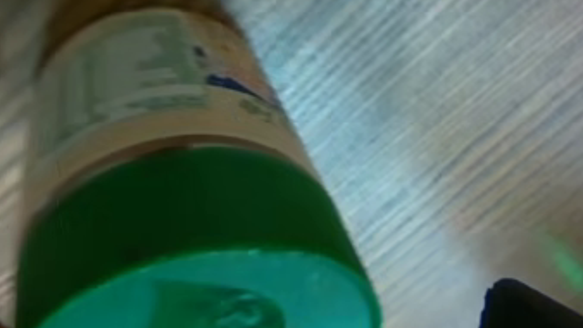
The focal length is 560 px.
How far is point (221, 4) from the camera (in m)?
0.153
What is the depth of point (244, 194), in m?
0.091
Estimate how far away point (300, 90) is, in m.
0.175
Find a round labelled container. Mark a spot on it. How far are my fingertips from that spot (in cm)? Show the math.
Where the fingertips would meet: at (215, 305), depth ≈ 9.5 cm
Round labelled container: at (199, 301), depth ≈ 8.6 cm
Forward = object depth − fingertip depth = 8.6 − 9.5 = -0.9 cm
Right of the fingertips ≈ -0.2 cm
Down from the fingertips ≈ -0.4 cm
Straight-line distance = √(forward² + right² + down²) = √((-0.9)² + (-0.2)² + (-0.4)²) = 1.0 cm
